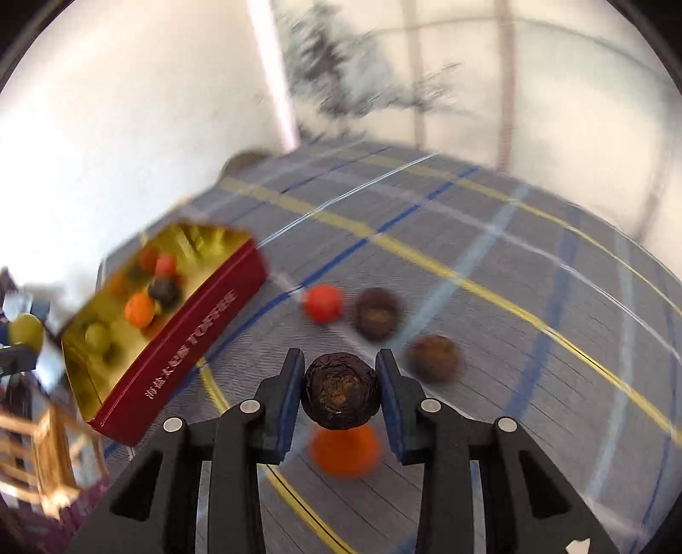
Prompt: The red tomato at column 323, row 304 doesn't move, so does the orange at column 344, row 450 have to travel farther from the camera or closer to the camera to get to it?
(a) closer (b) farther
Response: b

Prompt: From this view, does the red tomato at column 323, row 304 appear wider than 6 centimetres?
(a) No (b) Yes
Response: a

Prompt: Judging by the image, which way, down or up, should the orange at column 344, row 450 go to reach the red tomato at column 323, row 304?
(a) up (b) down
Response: a

